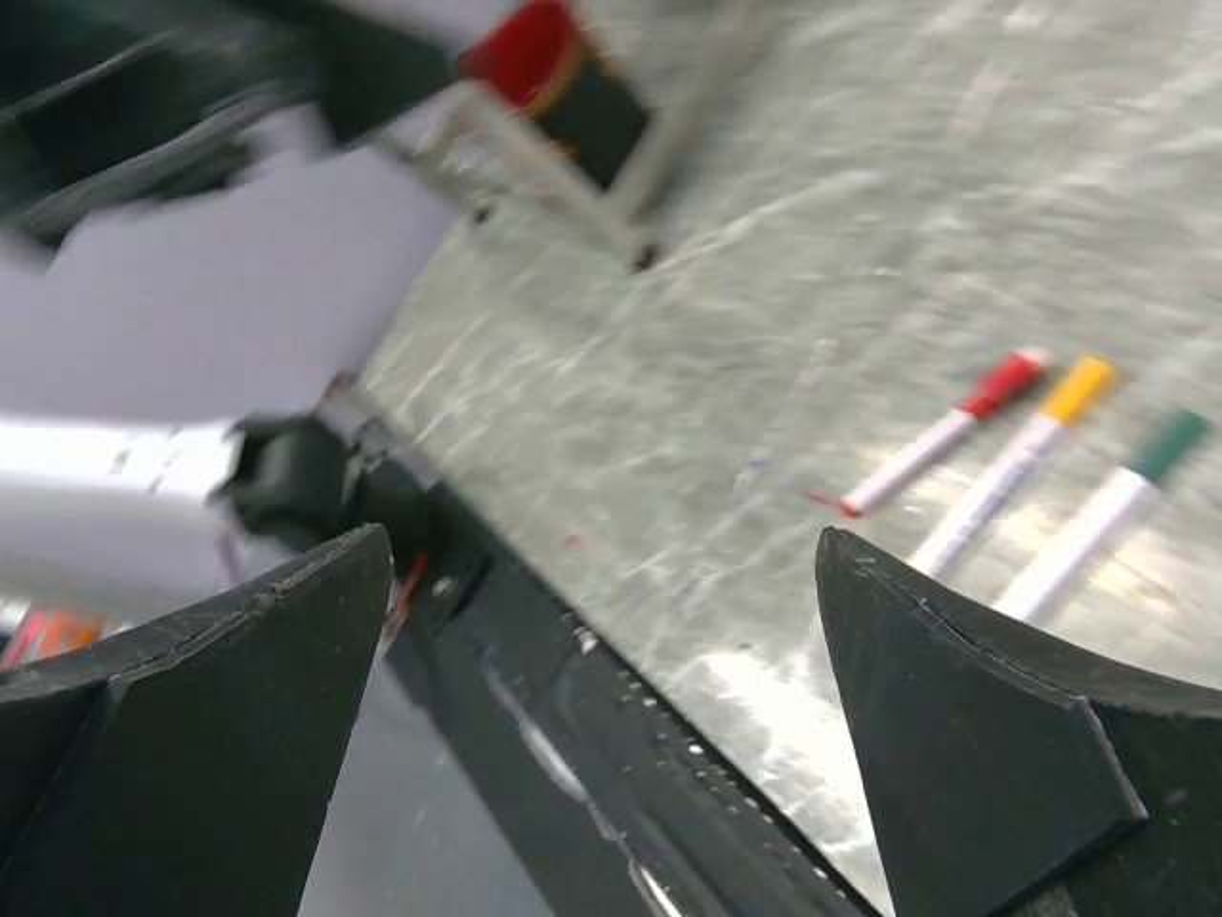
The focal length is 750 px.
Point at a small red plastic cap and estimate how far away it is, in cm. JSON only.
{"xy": [1020, 371], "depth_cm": 32.3}
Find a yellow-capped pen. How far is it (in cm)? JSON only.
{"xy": [1093, 377], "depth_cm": 30.7}
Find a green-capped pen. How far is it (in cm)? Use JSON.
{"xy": [1135, 486], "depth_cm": 28.8}
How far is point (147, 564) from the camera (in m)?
0.754
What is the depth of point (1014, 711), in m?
0.073
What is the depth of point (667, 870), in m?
0.352
